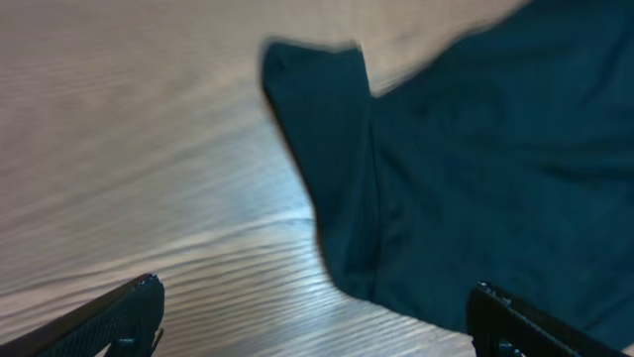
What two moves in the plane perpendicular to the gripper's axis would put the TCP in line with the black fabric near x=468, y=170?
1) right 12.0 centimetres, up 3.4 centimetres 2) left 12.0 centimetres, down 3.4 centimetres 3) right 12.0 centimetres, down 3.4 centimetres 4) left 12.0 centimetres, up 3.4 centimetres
3
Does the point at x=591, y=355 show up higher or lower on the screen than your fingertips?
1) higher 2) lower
2
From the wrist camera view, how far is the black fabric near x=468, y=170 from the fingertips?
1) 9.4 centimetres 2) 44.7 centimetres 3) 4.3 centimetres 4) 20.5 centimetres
4
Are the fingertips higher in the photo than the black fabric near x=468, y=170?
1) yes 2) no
2
